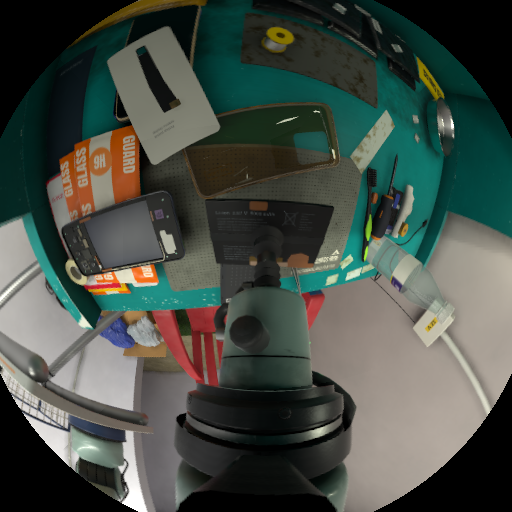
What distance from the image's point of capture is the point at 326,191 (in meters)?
0.20

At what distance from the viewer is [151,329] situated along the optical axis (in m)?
0.92

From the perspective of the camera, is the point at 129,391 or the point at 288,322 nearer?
the point at 288,322

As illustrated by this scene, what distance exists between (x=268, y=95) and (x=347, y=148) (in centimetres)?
12.0

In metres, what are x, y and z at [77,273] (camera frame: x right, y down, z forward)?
(-0.266, 0.026, 0.151)

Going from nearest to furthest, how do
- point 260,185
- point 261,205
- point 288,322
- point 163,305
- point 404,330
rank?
1. point 288,322
2. point 261,205
3. point 260,185
4. point 163,305
5. point 404,330

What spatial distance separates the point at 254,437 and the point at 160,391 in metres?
2.88

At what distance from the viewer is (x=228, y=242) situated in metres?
0.13

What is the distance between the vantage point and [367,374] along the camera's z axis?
0.57 meters

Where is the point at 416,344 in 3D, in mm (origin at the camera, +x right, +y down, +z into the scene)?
(584, 322, 356)

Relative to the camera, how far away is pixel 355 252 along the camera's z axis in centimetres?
27.4

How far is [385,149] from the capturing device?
0.17 meters

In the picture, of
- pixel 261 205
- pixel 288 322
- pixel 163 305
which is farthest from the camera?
pixel 163 305

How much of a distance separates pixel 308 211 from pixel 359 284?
76.3cm

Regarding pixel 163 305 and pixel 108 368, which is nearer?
pixel 163 305

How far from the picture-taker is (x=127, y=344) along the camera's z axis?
0.93 metres

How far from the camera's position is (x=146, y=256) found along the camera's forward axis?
0.524 feet

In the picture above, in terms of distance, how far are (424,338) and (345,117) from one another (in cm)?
65.0

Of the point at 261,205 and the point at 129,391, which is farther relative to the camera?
the point at 129,391

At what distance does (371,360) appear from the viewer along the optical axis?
1.870ft

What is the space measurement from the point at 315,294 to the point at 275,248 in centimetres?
49.0

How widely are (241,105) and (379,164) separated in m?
0.22

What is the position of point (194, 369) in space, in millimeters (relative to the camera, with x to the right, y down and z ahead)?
(-263, 486, 580)
